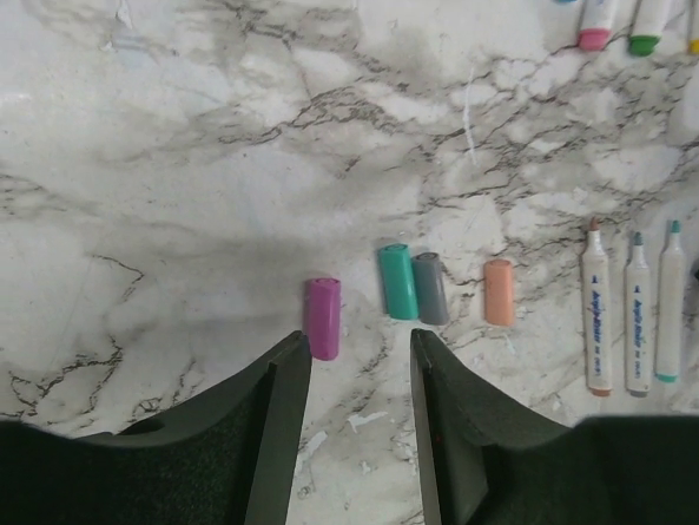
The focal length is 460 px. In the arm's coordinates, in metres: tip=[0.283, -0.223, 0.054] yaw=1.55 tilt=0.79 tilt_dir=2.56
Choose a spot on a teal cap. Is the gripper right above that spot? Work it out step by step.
Teal cap: pixel (640, 45)
Where the gripper would land: (323, 314)
Error right in the picture ≈ 0.170 m
Error up in the picture ≈ 0.114 m
Picture right, in the arm's axes = (cos(yaw), sin(yaw)) = (cos(1.55), sin(1.55)) = (0.021, 1.000)
Picture up, in the arm's axes = (-sin(yaw), cos(yaw)) = (-1.000, 0.021)
Move = error right · picture right + error up · picture up = 0.170 · (0.021, 1.000) + 0.114 · (-1.000, 0.021) = (-0.110, 0.172) m
Goal = tip + move = (0.283, -0.223) + (-0.110, 0.172) = (0.173, -0.051) m
Distance to move = √((-0.110)² + 0.172²) = 0.204 m
Lined up (within 0.02 m)? 0.204 ≥ 0.02, so no
